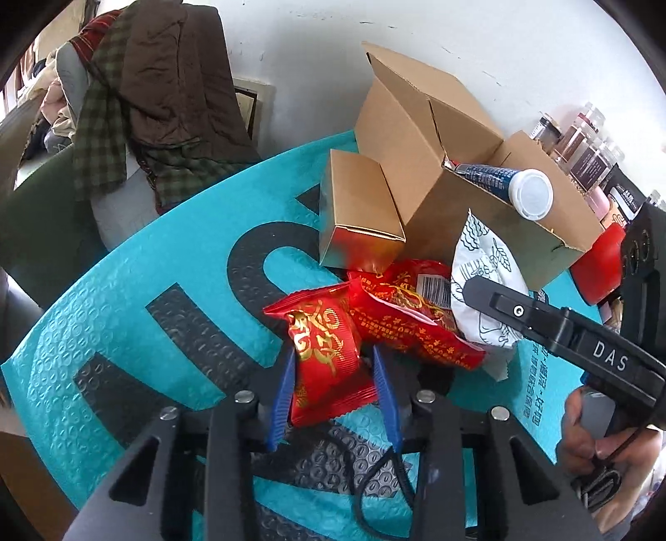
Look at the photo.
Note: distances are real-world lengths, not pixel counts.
Now find how far point (516, 241) is from point (282, 208). Round it. Spell it out. -> Eighteen centimetres
Tell me the distance between the camera and point (479, 322). Round it. Spell it out. -> Twelve centimetres
From this vantage point, how far off is point (540, 366)? Round it. Spell it out. -> Eighteen centimetres
Of point (282, 208) and point (150, 275), which has the smaller depth? -> Point (150, 275)
For this photo, is point (516, 241) or point (156, 155) closer to the camera? -> Point (516, 241)
How far is it from point (361, 102) over to point (540, 366)? Round it. Spell it out. -> Sixty-six centimetres
What's the depth to point (361, 102)? Round it. Spell it out. -> Fifty-three centimetres
